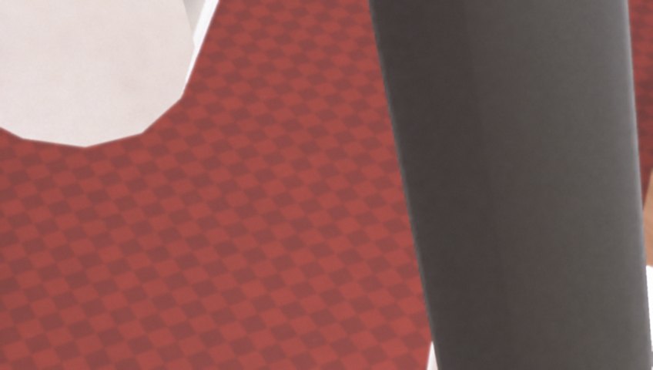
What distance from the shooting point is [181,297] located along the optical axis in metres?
2.117

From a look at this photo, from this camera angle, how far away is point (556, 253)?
42.0 centimetres

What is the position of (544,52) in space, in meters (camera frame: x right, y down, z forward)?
(0.052, -0.031, 0.382)

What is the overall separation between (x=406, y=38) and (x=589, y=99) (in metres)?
0.048

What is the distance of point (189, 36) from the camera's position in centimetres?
43.8

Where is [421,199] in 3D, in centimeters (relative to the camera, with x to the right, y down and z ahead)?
(2.5, 0.4, 42.8)

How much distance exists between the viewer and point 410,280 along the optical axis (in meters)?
2.159

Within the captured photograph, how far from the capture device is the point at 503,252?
42.0cm

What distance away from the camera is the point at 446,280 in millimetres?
441

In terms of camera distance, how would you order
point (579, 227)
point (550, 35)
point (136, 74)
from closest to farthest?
point (550, 35), point (579, 227), point (136, 74)

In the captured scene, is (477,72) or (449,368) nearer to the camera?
(477,72)

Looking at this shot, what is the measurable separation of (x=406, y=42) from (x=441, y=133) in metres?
0.027

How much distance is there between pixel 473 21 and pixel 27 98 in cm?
14.8

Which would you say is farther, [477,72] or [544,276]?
[544,276]

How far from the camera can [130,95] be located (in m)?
0.454

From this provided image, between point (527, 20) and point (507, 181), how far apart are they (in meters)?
0.048

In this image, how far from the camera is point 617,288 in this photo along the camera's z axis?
43.9 cm

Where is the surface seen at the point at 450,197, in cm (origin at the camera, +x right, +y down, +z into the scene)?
(3.2, 0.3, 41.6)

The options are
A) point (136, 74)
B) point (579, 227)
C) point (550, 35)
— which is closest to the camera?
point (550, 35)

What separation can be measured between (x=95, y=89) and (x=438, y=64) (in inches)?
4.49

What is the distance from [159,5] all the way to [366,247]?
70.08 inches

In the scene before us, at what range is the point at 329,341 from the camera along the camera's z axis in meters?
2.066
